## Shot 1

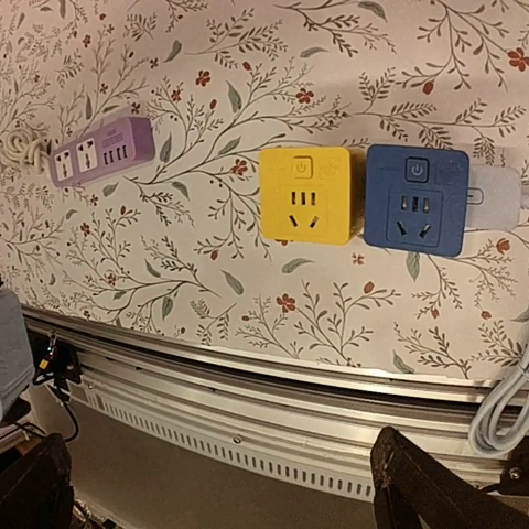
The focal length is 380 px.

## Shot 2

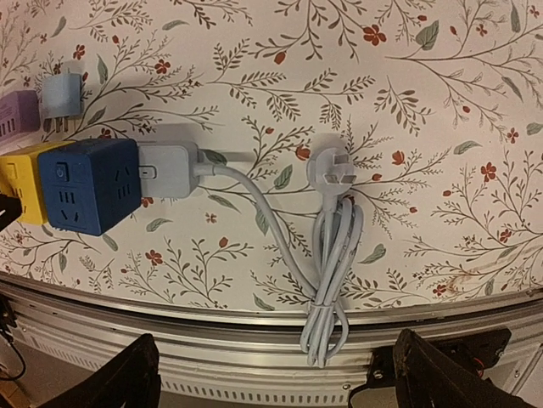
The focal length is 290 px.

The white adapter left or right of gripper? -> left
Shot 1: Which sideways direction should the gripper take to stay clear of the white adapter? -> left
